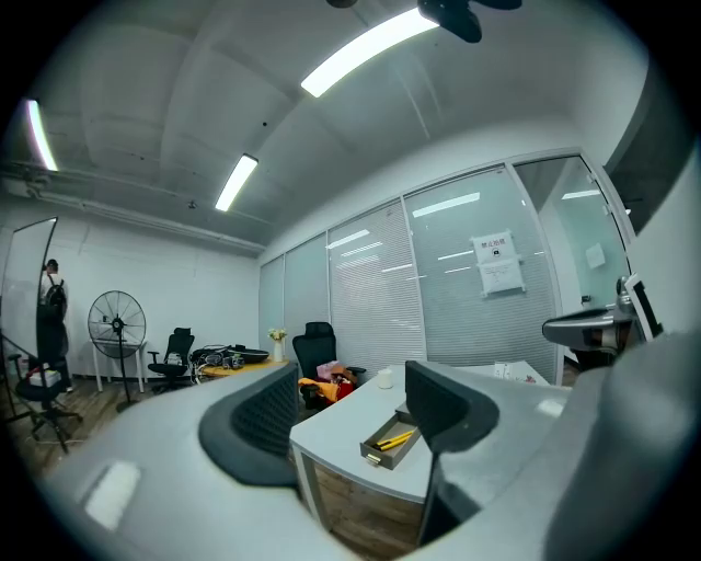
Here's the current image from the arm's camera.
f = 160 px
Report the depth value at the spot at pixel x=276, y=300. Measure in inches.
106.3
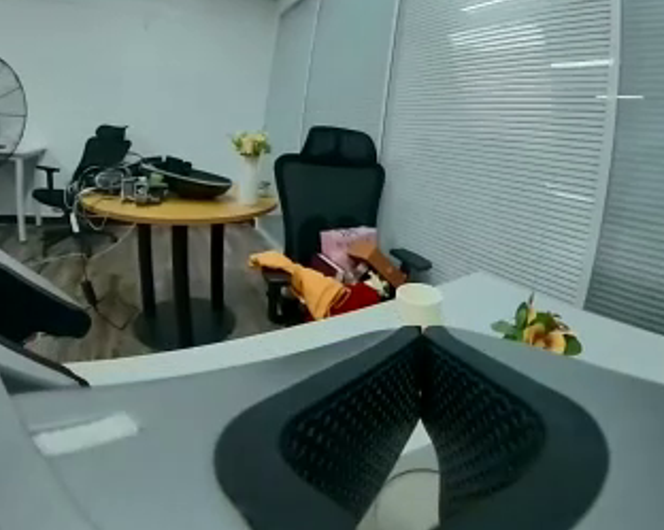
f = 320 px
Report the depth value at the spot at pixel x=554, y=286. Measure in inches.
33.0
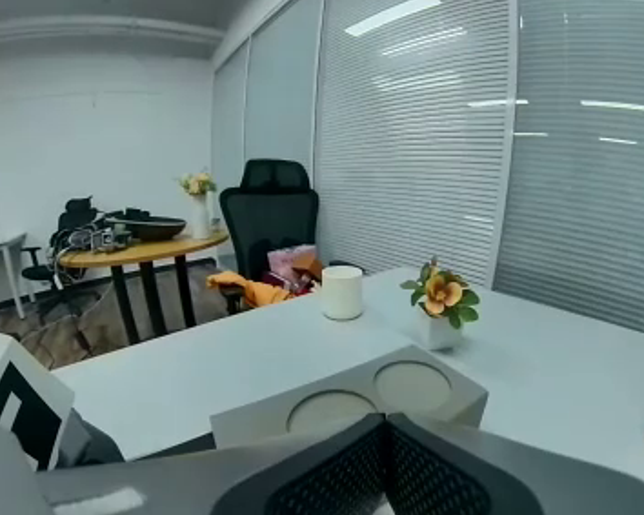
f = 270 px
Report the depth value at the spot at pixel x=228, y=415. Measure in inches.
8.7
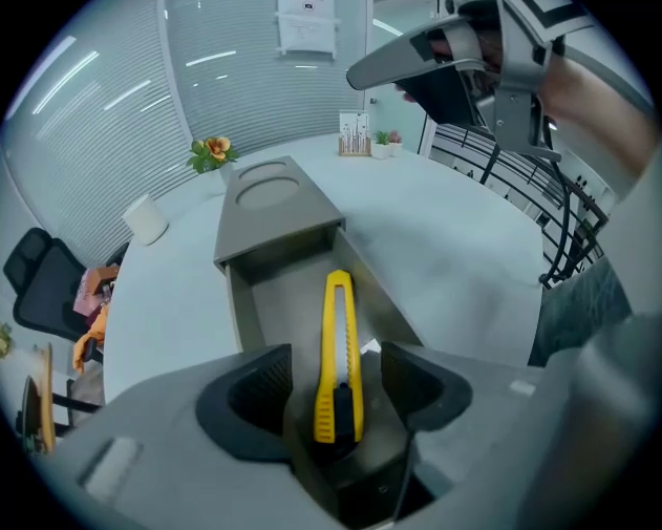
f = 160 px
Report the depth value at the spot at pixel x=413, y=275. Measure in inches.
6.6
